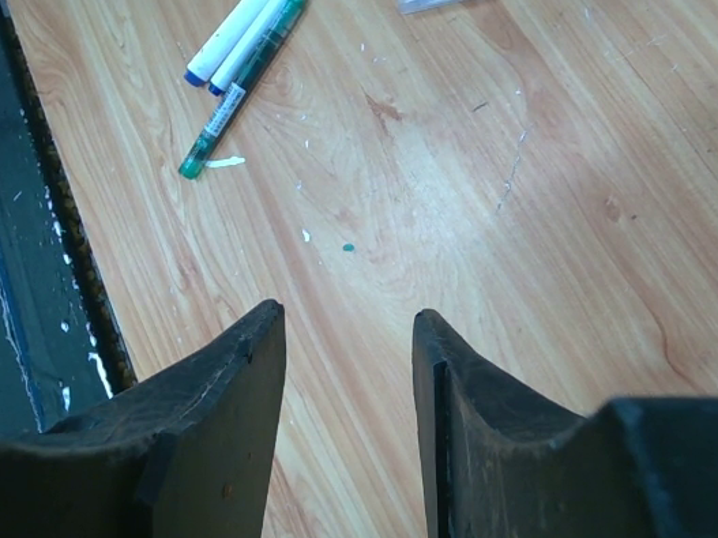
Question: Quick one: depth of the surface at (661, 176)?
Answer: I'd say 8.5 in.

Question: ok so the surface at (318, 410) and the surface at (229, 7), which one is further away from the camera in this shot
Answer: the surface at (229, 7)

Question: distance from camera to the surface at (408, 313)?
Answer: The surface at (408, 313) sits about 10.4 in away.

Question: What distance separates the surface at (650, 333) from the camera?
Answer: It's roughly 8.5 in from the lens.

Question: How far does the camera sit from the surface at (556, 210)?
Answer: Roughly 9.2 in.

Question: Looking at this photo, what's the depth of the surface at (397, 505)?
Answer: Roughly 10.2 in.

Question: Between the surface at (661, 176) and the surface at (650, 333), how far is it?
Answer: I'd say 2.3 in.

